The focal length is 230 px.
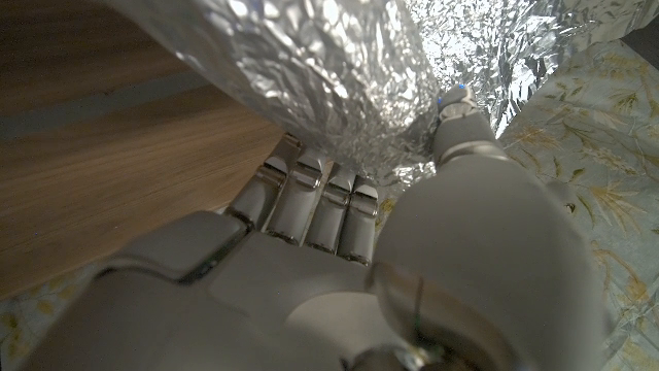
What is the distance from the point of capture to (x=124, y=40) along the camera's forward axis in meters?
0.17

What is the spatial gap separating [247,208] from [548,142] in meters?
0.72

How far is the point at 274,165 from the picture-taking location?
0.12m

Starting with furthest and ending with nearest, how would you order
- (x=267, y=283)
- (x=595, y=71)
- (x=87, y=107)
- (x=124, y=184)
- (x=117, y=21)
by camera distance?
(x=595, y=71), (x=124, y=184), (x=87, y=107), (x=117, y=21), (x=267, y=283)

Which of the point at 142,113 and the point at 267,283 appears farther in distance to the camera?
the point at 142,113

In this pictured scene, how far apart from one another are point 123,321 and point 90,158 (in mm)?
286

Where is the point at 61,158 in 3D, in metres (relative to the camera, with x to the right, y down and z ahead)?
(-0.262, -0.031, 0.220)

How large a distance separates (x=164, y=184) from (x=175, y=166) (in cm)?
3.7

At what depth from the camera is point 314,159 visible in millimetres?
120

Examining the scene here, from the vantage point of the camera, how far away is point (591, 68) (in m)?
0.69

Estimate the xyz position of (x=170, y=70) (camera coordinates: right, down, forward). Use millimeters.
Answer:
(-149, -103, 208)

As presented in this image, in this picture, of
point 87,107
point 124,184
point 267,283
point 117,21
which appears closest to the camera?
point 267,283

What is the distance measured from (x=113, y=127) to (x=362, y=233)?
263 mm

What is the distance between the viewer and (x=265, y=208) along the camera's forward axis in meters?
0.10

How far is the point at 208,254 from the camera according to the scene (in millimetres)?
64

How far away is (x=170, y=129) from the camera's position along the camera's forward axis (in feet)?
0.83

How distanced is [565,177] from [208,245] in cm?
67.2

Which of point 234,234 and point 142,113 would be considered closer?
point 234,234

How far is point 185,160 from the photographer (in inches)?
11.82

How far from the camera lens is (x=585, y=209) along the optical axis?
0.45m

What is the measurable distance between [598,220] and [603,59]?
57.7 centimetres

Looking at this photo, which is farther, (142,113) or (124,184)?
(124,184)

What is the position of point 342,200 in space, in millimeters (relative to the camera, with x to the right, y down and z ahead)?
(5, 3, 120)
